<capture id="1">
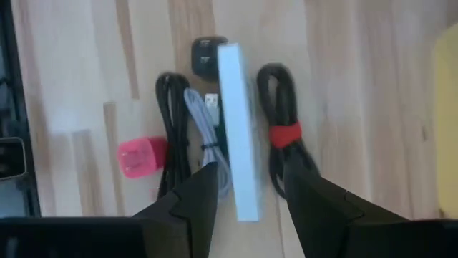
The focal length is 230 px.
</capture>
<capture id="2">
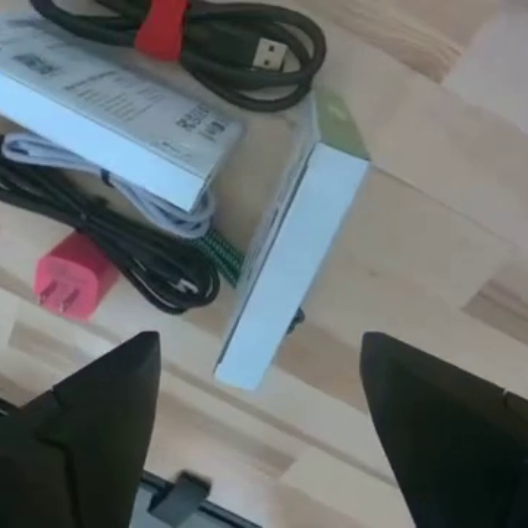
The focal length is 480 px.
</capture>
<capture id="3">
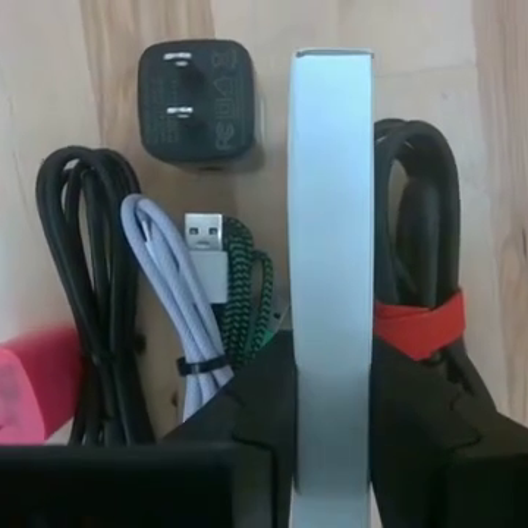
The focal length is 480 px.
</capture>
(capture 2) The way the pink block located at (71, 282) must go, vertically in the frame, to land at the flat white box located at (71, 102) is up.
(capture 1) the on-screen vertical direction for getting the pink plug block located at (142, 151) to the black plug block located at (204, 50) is up
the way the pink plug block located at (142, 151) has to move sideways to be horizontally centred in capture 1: right.
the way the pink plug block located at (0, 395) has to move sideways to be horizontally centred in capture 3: right.
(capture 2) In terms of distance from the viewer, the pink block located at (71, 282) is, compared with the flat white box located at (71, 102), farther.
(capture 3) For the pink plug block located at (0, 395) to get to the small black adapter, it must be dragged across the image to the right.
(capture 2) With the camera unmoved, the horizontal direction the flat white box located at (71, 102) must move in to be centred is right.
